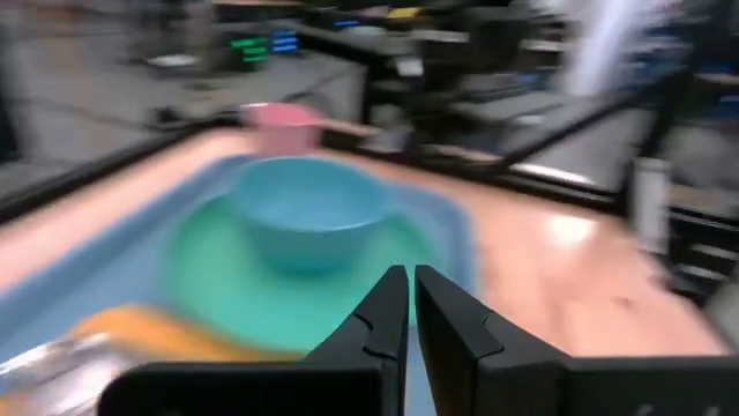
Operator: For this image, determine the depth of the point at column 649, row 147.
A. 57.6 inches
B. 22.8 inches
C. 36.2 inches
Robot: B.
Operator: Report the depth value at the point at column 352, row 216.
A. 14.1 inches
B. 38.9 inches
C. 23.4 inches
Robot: A.
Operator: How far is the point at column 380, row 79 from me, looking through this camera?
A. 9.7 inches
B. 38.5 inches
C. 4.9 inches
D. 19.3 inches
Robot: B.
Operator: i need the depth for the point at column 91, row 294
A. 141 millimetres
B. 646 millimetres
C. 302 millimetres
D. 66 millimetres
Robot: C.
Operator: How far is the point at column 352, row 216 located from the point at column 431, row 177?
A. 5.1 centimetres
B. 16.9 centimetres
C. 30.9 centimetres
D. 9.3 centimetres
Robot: C.
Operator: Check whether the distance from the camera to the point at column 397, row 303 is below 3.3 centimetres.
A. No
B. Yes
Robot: A.
